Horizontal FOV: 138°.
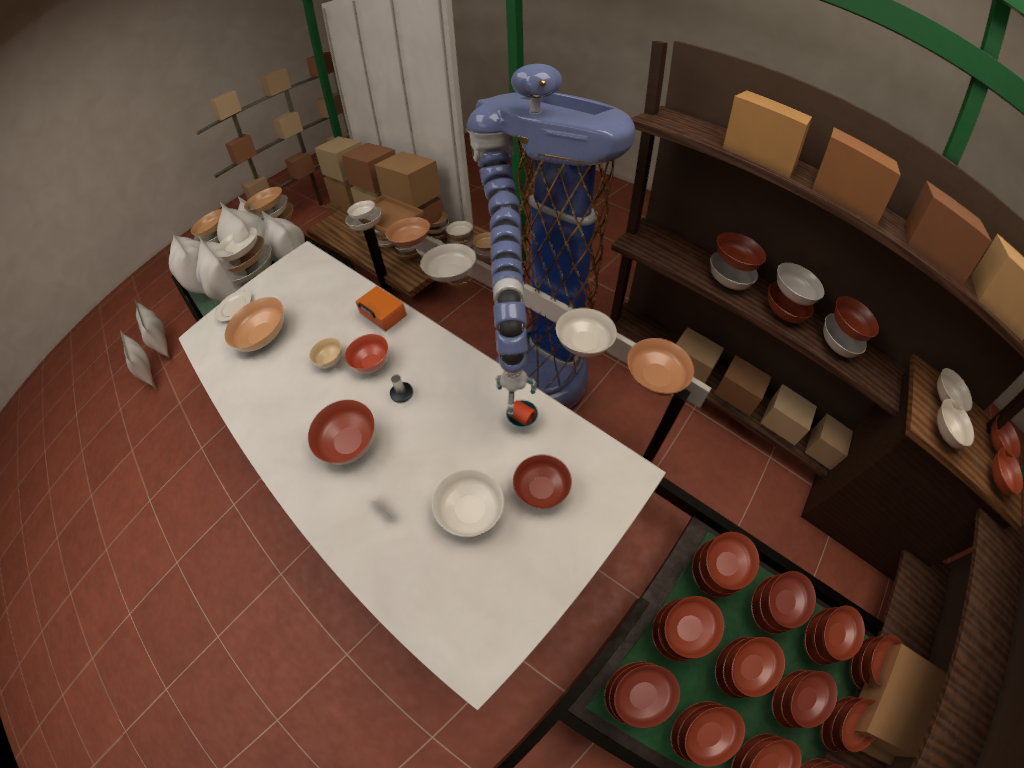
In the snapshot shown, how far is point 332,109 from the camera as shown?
345.0 cm

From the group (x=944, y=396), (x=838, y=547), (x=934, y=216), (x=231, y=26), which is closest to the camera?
(x=934, y=216)

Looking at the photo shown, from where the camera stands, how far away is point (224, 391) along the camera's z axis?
175.9 centimetres

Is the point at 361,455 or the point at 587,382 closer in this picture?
the point at 361,455

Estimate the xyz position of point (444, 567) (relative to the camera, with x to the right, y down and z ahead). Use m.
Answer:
(-0.223, 0.607, 1.304)

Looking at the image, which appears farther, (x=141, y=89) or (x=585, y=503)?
(x=141, y=89)

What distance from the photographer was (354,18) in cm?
230.6

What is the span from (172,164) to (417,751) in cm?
641.9

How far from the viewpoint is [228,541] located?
6.779 feet

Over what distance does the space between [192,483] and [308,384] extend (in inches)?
60.38

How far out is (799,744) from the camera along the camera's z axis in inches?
44.23

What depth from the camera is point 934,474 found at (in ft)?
3.984

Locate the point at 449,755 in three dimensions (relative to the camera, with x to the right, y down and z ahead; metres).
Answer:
(-0.294, 1.747, 1.445)

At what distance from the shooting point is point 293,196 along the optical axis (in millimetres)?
4506

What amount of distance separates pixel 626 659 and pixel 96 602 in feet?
11.395

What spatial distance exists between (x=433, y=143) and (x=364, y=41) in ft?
3.642

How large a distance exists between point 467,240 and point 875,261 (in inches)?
103.98

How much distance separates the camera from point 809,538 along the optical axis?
197.1 centimetres

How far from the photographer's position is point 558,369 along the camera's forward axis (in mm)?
2502

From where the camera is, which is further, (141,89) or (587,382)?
(141,89)

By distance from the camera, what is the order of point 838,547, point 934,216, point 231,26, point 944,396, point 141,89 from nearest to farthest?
point 934,216, point 944,396, point 838,547, point 141,89, point 231,26

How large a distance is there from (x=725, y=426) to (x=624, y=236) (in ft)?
4.382

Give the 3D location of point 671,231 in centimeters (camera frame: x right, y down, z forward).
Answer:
(90.4, -86.4, 218.6)
